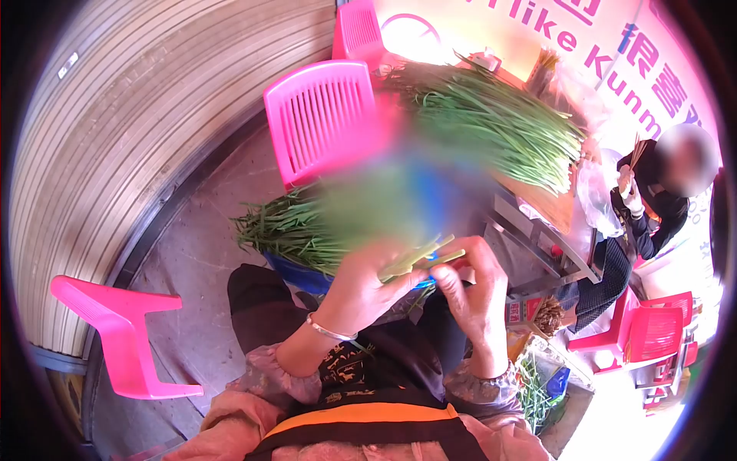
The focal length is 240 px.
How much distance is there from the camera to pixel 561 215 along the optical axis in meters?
0.451

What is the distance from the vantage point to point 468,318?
213 millimetres

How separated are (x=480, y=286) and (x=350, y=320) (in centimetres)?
13.2

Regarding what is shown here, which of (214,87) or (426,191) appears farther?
(214,87)

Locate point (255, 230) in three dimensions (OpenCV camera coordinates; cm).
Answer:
(-26.7, 0.6, 51.6)

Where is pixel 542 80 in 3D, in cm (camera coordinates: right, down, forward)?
(72.0, -60.7, 63.0)

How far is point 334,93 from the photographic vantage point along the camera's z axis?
1.681ft

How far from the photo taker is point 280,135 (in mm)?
506

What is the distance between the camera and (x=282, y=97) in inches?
17.31

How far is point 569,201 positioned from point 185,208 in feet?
4.955

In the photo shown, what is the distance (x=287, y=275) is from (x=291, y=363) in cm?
31.7

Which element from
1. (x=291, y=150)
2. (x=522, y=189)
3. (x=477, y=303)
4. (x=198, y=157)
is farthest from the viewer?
(x=198, y=157)

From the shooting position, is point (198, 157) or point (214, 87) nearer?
point (214, 87)

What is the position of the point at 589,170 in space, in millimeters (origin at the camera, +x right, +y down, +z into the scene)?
(714, -186, 492)

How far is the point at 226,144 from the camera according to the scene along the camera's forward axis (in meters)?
1.032

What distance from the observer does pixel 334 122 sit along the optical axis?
583 mm

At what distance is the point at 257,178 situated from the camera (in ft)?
3.379

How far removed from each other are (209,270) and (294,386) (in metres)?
0.865

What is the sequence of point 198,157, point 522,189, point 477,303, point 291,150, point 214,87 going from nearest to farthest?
point 477,303 < point 522,189 < point 291,150 < point 214,87 < point 198,157

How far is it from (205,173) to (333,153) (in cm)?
81.3

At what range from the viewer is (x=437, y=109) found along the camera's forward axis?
0.509 m

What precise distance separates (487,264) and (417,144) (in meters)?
0.419

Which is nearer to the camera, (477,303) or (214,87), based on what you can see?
(477,303)
